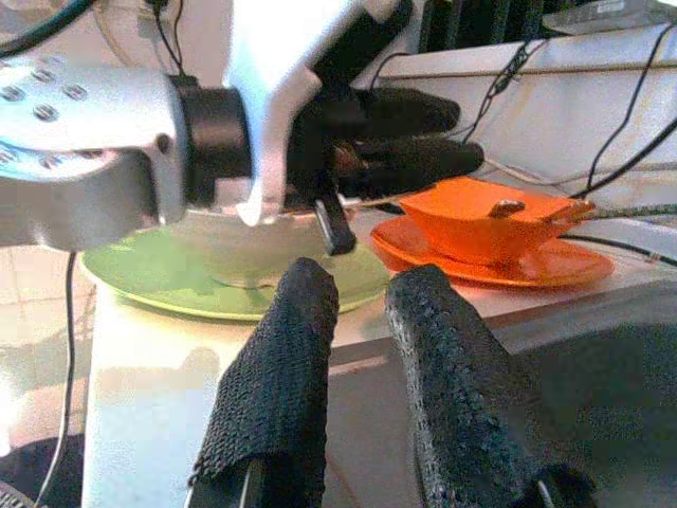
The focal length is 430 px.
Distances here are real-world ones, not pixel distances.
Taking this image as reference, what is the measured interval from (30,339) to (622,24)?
104.7 cm

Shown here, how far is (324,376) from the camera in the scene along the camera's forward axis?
70mm

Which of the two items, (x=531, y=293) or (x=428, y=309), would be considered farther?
(x=531, y=293)

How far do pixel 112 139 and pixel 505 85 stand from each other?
1.731 feet

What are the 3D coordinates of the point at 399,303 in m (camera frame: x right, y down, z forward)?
(0.013, 0.012, 0.093)

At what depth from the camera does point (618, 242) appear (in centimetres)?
46.4

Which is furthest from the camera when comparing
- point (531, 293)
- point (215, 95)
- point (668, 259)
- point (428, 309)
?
point (668, 259)

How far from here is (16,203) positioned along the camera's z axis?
129 mm

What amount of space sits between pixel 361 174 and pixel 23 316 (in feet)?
2.852

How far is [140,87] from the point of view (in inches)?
5.71

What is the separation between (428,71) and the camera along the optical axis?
0.772 m

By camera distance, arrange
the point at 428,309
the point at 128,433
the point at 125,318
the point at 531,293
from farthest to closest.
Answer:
1. the point at 531,293
2. the point at 125,318
3. the point at 128,433
4. the point at 428,309

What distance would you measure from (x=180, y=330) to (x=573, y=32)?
0.543 metres

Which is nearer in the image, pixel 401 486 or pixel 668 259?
pixel 401 486

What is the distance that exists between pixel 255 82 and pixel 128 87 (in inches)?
1.76

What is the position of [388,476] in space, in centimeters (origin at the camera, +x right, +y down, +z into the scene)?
(2.1, 9.5, 17.5)

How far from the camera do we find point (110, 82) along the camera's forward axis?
5.61 inches

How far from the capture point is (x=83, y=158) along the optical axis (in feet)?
0.430

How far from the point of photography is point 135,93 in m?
0.143

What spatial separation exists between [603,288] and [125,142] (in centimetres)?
39.3

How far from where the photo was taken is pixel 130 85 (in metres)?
0.144

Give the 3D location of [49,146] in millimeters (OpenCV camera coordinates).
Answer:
(-87, -30, 127)

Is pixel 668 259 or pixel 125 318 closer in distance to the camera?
pixel 125 318
